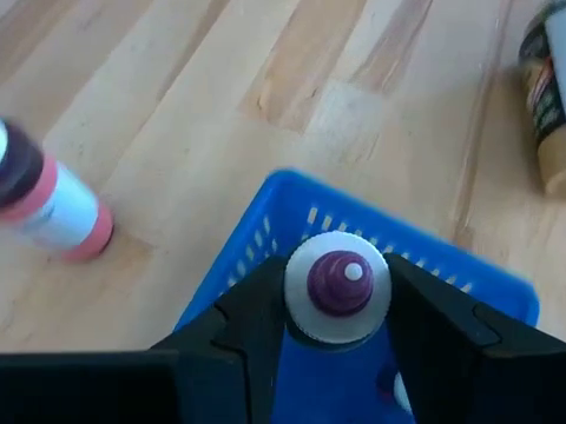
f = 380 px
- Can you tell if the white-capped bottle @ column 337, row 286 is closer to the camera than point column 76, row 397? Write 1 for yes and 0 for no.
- 0
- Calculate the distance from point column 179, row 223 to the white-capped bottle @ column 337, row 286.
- 13.5 centimetres
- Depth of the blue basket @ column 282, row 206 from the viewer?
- 16.2 centimetres
